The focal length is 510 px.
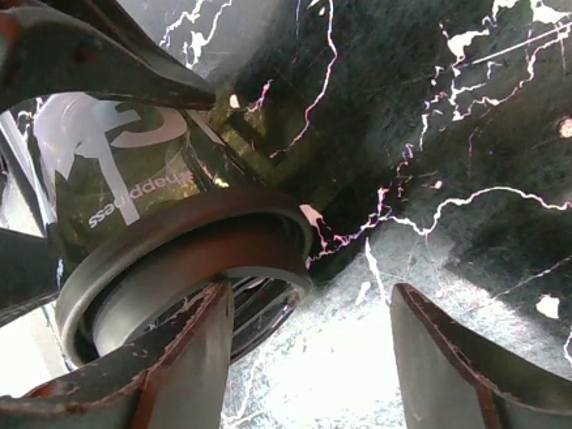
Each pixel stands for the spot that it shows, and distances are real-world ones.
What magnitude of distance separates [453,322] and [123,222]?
103 millimetres

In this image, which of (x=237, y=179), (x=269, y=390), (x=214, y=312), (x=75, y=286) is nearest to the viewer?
(x=214, y=312)

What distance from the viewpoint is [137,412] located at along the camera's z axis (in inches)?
2.79

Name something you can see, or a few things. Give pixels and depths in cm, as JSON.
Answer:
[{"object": "lid", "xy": [175, 266], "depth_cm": 14.1}]

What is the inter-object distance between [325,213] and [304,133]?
30 mm

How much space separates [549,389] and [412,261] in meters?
0.097

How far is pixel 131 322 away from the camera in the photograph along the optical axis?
140 mm

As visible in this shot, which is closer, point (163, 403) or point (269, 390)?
point (163, 403)

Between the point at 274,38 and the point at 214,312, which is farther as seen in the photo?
the point at 274,38

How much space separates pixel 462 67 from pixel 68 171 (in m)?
0.129

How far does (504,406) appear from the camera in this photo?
0.196 ft

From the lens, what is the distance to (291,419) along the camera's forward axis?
0.232m

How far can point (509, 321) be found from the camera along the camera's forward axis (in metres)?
0.146

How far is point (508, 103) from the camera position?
5.21 inches

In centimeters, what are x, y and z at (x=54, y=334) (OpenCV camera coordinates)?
(-18.5, 9.6, 41.6)

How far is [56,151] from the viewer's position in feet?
0.594

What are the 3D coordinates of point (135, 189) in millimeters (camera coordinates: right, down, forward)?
(-47, -8, 163)

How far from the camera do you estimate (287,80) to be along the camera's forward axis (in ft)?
0.608
